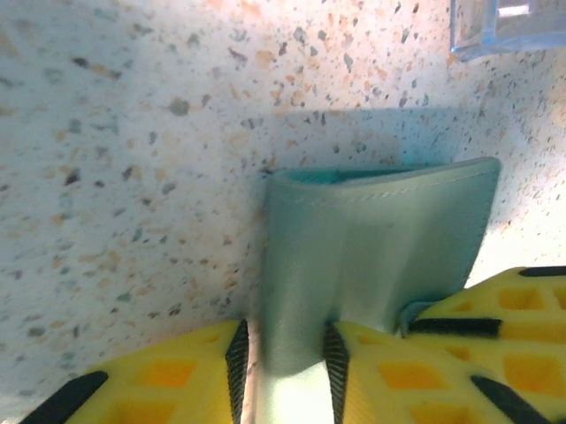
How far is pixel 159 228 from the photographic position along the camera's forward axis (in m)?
0.073

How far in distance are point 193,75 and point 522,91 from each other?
12.5 centimetres

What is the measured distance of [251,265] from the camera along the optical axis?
0.292ft

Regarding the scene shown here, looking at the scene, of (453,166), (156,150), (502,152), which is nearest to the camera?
(156,150)

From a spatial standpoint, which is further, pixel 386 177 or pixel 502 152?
pixel 502 152

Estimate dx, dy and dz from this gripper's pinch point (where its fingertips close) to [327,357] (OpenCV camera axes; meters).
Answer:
(0.011, 0.006, 0.001)

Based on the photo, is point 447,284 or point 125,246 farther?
point 447,284

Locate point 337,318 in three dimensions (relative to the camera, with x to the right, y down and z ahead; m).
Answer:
(0.014, 0.028, 0.089)

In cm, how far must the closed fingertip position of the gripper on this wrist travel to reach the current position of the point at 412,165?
6.5

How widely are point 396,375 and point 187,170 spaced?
59 mm

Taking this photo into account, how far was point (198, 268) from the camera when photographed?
0.081 metres

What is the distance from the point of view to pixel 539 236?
0.188m

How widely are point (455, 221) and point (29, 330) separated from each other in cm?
10.3

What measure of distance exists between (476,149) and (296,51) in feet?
0.279

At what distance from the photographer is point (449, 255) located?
0.330ft

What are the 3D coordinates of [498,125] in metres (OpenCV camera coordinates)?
(0.081, -0.032, 0.127)

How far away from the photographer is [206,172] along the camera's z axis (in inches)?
2.90

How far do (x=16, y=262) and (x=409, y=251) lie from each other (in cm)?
8.6

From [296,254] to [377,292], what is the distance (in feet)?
0.098

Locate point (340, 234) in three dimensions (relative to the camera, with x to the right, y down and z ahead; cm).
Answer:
(1.3, 0.5, 7.7)

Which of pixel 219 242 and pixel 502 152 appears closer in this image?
pixel 219 242

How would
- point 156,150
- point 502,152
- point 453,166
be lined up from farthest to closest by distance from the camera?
point 502,152 > point 453,166 > point 156,150

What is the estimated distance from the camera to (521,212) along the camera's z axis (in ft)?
0.540

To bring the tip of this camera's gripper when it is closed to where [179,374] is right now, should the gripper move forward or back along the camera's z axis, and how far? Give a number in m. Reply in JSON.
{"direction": "back", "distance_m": 0.025}

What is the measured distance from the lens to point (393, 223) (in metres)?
0.083

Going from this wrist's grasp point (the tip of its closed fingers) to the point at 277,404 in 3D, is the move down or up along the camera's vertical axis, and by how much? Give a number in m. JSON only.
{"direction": "down", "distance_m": 0.019}

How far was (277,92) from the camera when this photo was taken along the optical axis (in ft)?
0.248
